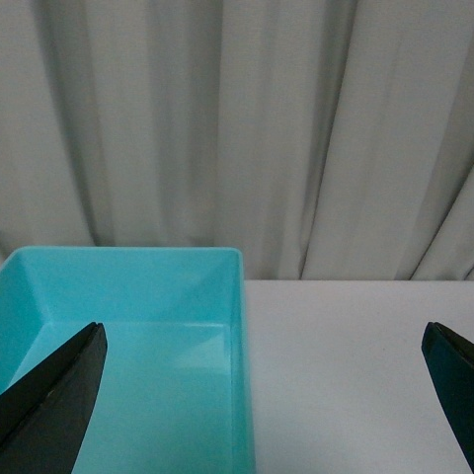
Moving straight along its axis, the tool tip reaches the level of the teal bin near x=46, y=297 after 0.28 metres.
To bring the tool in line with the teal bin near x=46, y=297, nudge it left.
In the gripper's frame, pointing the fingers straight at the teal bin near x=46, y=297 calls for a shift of 0.21 metres to the left and 0.21 metres down.
